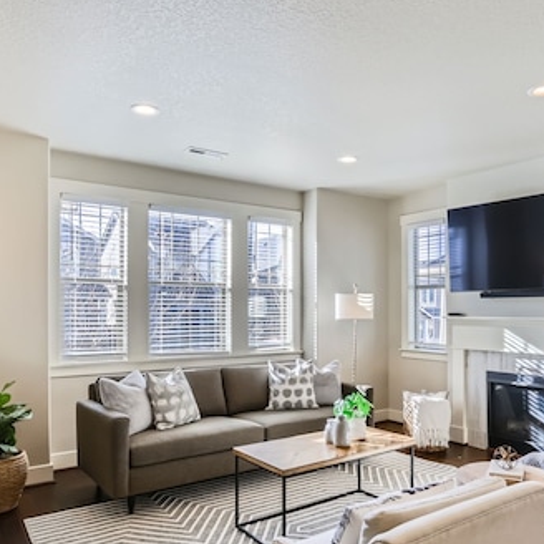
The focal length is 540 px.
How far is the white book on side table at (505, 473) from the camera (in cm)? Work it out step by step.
Edge pixels: (487, 470), (525, 474)
Actual size: about 17.9 cm
Size in pixels = sqrt((525 - 487)^2 + (474 - 470)^2) = 38 px
Depth = focal length * actual size / size in pixels = 540 * 17.9 / 38 = 254.4 cm
